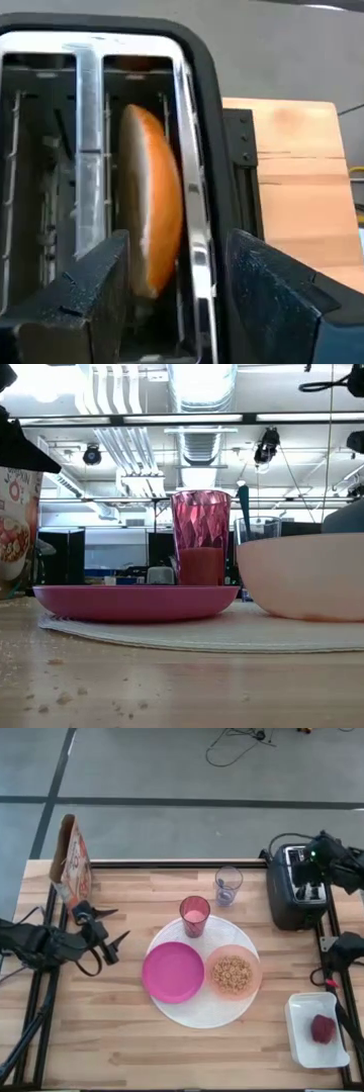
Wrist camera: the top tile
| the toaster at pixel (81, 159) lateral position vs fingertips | Left 4.8 centimeters. |
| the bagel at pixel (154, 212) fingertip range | 5.1 centimeters. |
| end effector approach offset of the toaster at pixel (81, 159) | 6.7 centimeters. |
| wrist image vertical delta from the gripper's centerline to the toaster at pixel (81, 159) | Up 1.1 centimeters. |
